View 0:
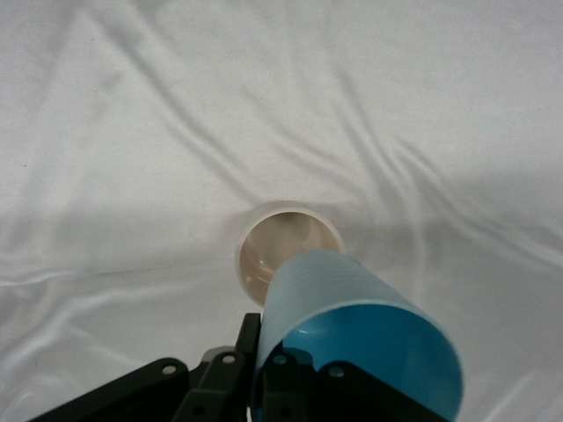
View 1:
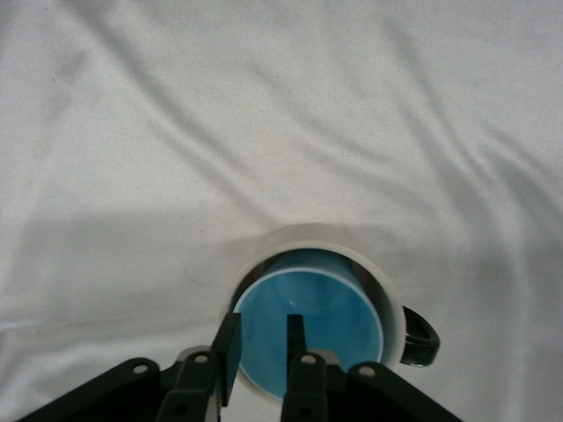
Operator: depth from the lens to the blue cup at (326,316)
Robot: Approximately 23.7 centimetres
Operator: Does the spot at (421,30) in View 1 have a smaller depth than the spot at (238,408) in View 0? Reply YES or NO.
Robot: NO
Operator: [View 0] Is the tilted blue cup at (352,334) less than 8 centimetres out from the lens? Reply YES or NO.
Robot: NO
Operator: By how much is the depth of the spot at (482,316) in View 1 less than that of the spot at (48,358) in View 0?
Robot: 10.8 centimetres
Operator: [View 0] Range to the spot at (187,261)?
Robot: Approximately 36.7 centimetres
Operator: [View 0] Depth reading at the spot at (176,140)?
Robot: Approximately 34.8 centimetres
